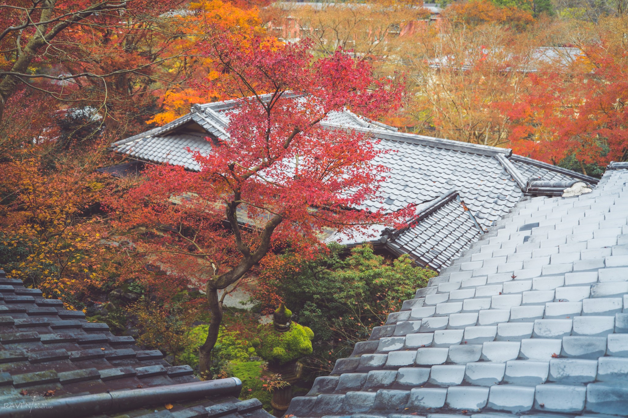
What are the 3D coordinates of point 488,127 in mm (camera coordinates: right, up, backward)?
(10300, 4785, -24406)

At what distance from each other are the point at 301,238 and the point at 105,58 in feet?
33.9

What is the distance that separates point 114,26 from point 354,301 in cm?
847

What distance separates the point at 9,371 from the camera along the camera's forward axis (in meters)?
3.10

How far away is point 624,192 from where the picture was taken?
280 inches

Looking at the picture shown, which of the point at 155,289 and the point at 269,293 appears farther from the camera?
the point at 155,289

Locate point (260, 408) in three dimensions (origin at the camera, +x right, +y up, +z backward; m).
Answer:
(-0.49, -1.81, -3.74)

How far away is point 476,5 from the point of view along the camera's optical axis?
3153cm

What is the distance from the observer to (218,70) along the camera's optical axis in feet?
25.6

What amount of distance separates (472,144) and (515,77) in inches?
478

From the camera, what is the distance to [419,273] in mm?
9383

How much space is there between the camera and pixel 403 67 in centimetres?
2850

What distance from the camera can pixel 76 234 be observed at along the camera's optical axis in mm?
12234

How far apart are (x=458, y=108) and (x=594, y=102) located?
8.10m

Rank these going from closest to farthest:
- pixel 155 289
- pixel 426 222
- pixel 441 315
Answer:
pixel 441 315 < pixel 426 222 < pixel 155 289

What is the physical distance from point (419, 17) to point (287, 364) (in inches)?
1272

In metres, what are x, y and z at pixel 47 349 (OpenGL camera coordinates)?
(-2.36, -1.25, -3.67)

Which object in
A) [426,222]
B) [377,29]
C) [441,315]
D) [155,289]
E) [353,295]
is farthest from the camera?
[377,29]

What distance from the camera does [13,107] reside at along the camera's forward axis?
1545 centimetres

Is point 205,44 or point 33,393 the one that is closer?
point 33,393

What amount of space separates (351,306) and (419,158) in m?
7.56

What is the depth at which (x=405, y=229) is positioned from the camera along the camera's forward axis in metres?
10.8

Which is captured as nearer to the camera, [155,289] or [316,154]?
[316,154]
